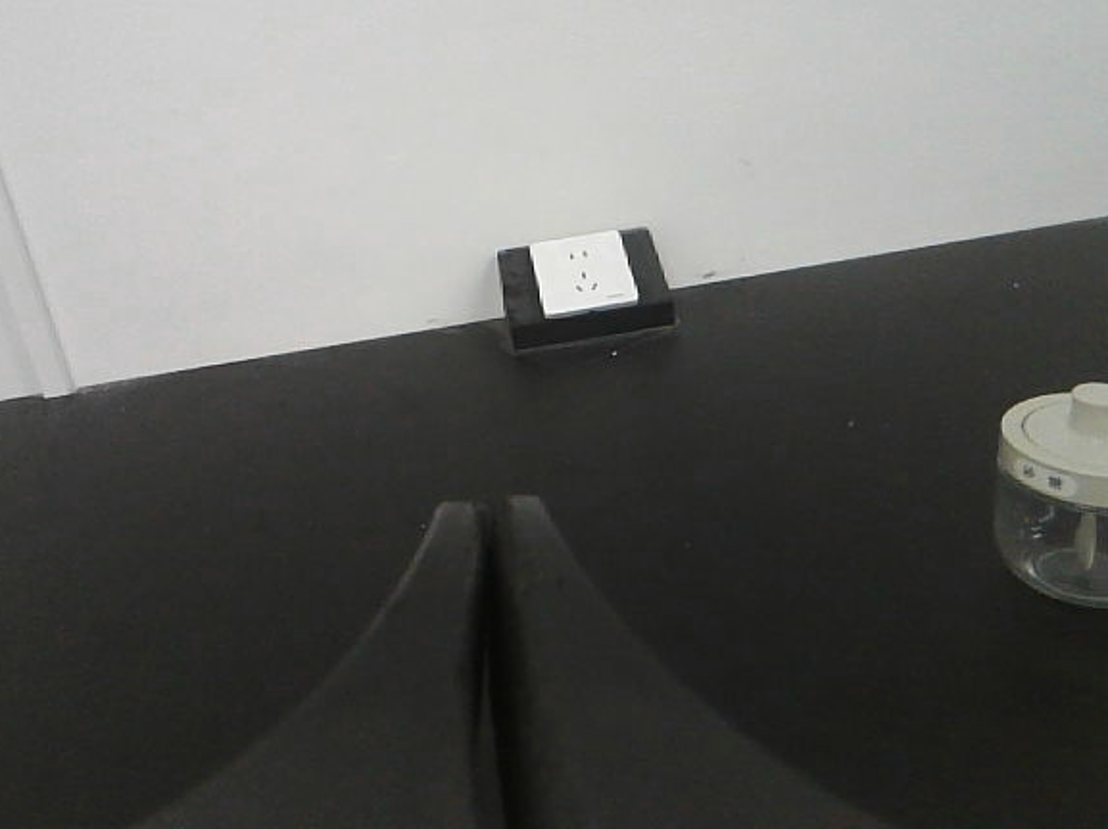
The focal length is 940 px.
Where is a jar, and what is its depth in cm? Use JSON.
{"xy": [1060, 440], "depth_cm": 43.5}
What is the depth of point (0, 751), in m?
0.46
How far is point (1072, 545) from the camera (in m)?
0.43
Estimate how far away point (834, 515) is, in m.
0.54
